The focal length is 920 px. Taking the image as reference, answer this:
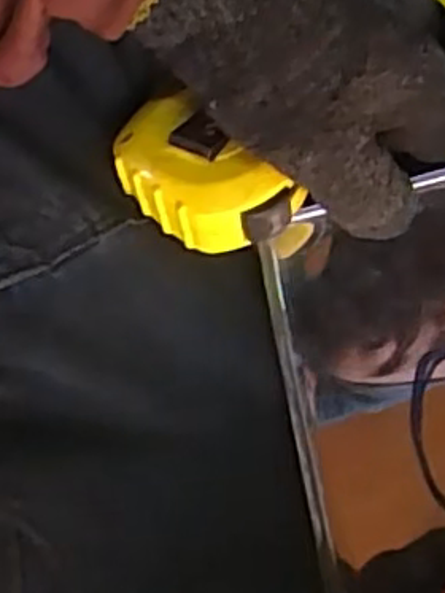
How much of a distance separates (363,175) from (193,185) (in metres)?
0.059

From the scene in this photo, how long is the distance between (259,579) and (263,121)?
16.6 centimetres

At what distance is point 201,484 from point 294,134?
13.6 centimetres

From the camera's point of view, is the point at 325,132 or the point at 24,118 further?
the point at 24,118

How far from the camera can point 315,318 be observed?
1.186 ft

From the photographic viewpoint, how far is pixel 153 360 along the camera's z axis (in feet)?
1.159

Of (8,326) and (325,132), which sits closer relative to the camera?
(325,132)

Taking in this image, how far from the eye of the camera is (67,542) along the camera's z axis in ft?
1.128

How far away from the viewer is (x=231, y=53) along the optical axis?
296 millimetres

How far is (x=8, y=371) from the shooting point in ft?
1.186

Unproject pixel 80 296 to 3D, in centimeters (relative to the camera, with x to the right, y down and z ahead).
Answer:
(-5.4, 0.0, 35.2)

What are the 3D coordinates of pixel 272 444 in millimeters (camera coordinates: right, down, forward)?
(19, 55, 346)

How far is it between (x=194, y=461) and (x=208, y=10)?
0.540 feet

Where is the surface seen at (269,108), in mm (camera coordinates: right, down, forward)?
(15, -61, 296)

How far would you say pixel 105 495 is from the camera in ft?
1.141

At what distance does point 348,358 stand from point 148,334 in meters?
0.078

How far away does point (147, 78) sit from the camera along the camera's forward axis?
0.360 meters

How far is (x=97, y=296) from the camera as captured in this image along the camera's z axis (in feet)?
1.151

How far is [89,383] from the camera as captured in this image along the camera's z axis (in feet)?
1.174

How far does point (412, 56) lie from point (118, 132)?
0.113 meters
